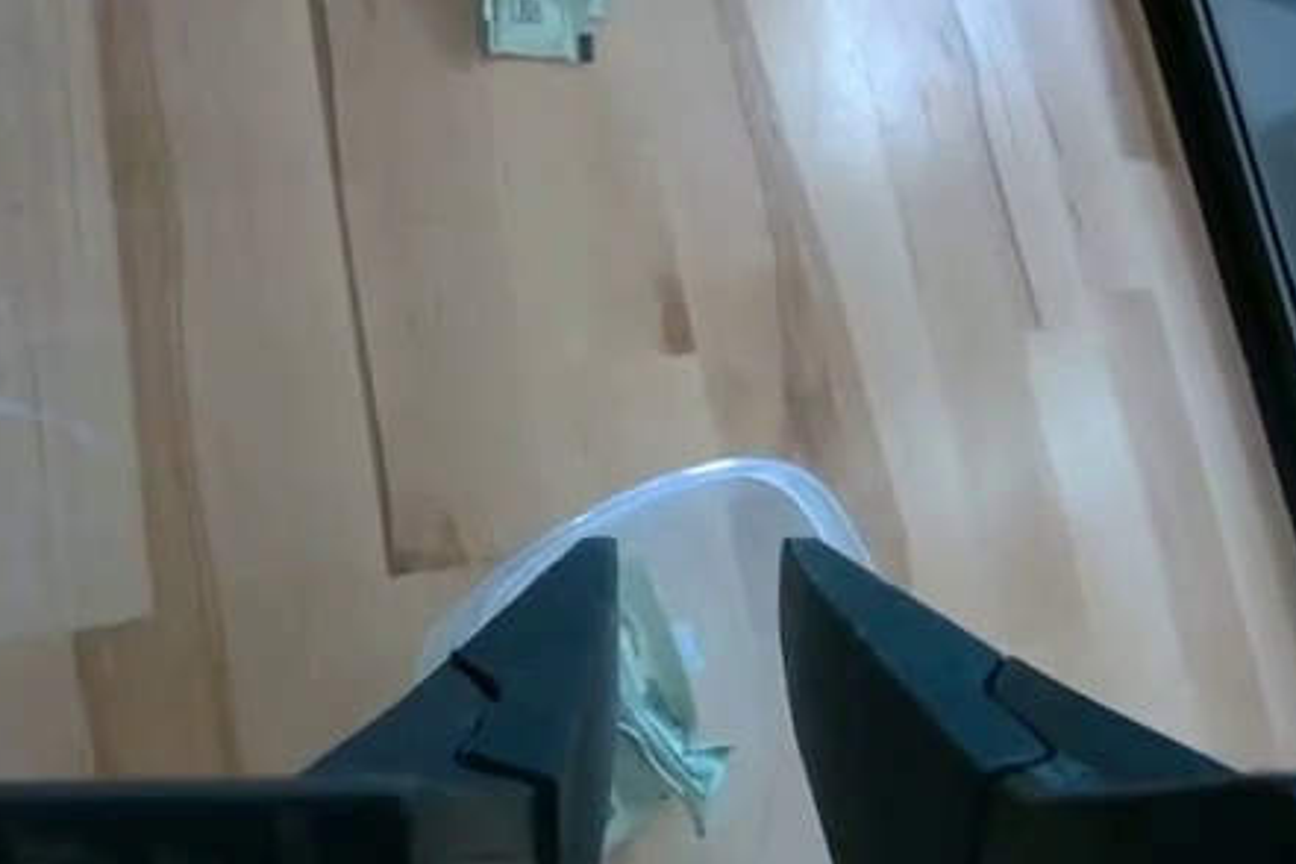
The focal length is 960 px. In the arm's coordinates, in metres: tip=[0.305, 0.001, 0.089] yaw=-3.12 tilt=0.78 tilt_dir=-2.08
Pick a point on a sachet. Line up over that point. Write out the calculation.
Sachet: at (656, 733)
Spot straight below the gripper: (451, 643)
Error right in the image ≈ 0.050 m
Error up in the image ≈ -0.018 m
Image right, in the arm's axes = (cos(yaw), sin(yaw)) = (cos(-3.12), sin(-3.12)) = (-1.000, -0.022)
Image up, in the arm's axes = (-sin(yaw), cos(yaw)) = (0.022, -1.000)
Move = error right * image right + error up * image up = 0.050 * (-1.000, -0.022) + (-0.018) * (0.022, -1.000) = (-0.050, 0.017) m
Target = tip + move = (0.305, 0.001) + (-0.050, 0.017) = (0.255, 0.018) m
Distance to move = sqrt((-0.050)^2 + 0.017^2) = 0.053 m
Lined up already (within 0.02 m)? 0.053 >= 0.02, so no
